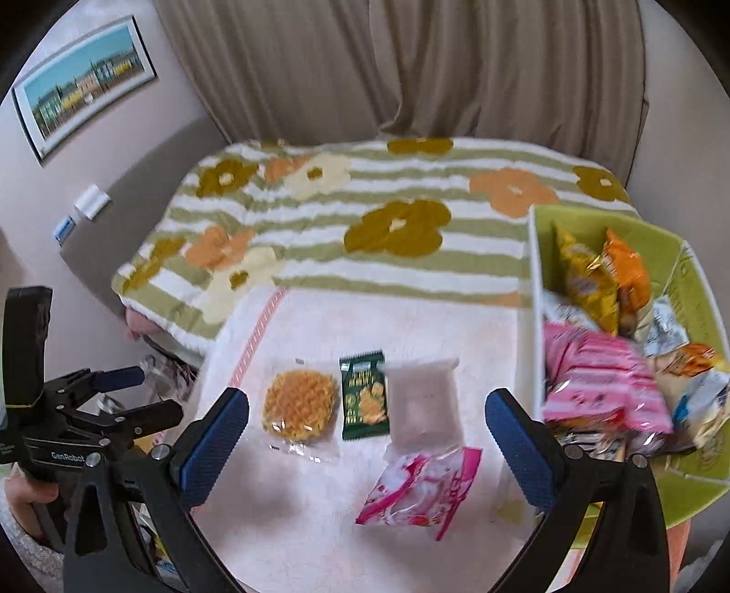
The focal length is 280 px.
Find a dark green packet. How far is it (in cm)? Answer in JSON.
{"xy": [364, 395], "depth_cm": 29.1}
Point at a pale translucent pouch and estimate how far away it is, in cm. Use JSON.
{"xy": [423, 402], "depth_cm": 24.8}
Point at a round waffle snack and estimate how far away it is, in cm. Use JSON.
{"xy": [299, 406], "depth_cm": 26.7}
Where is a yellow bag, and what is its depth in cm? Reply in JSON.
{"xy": [589, 283], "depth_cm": 19.9}
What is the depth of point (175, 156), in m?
1.007
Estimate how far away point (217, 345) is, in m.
0.384
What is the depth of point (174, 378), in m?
1.101
